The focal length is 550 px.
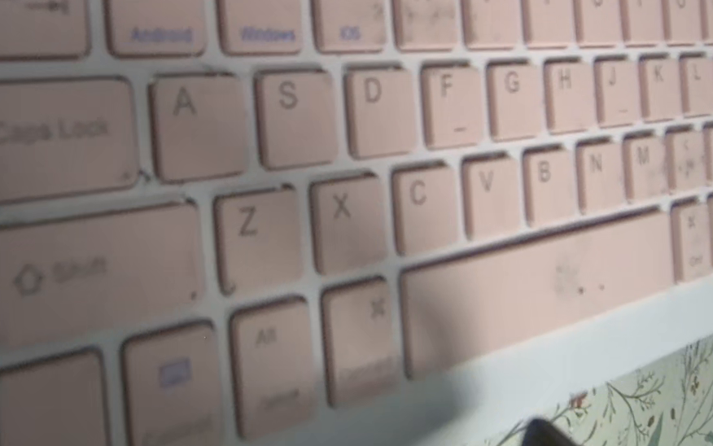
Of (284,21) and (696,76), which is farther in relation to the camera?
(696,76)

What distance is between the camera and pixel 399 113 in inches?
3.82

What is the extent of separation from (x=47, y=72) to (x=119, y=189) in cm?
1.8

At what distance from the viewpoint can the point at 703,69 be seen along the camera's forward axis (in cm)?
15.7

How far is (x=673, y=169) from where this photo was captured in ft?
0.490

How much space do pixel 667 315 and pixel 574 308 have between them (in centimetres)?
3.5

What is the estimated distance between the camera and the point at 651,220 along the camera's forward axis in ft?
0.472

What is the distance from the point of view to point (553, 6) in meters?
0.120

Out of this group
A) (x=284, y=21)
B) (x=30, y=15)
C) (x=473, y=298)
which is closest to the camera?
(x=30, y=15)

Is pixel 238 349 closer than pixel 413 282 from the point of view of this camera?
Yes

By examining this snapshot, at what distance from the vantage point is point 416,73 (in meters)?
0.099

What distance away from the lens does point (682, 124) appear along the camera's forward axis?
152 millimetres

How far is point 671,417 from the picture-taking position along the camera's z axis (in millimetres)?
400

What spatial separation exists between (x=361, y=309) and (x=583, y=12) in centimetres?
8.0

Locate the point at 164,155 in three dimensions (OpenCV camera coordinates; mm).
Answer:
(-28, -9, 74)

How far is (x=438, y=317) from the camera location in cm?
10.5

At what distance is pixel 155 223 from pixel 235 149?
16 millimetres

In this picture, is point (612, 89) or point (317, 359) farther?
point (612, 89)

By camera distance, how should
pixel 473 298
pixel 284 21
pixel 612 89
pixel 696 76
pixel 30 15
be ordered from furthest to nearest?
pixel 696 76 → pixel 612 89 → pixel 473 298 → pixel 284 21 → pixel 30 15

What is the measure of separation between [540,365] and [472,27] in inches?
2.49

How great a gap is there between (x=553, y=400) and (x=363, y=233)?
57mm

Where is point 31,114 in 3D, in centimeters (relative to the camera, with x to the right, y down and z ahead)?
(-4.2, -1.3, 6.3)

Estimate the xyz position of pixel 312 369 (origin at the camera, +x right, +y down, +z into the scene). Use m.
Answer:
(-0.008, 0.021, 0.090)
